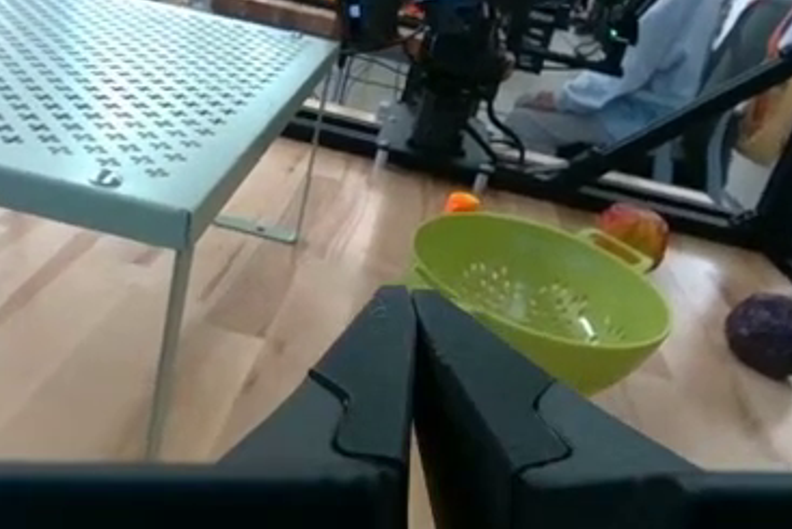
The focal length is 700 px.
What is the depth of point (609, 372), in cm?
34.7
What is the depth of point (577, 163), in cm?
75.6
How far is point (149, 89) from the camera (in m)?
0.293
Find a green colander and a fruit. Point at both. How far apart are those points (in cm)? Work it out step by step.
Green colander: pixel (555, 288), depth ≈ 45.0 cm
Fruit: pixel (626, 223), depth ≈ 60.8 cm
Offset across the image ≈ 11.7 cm
Depth offset = 60.8 − 45.0 = 15.8 cm
Distance = √(offset across the image² + depth offset²) = √(11.7² + 15.8²) = 19.7 cm
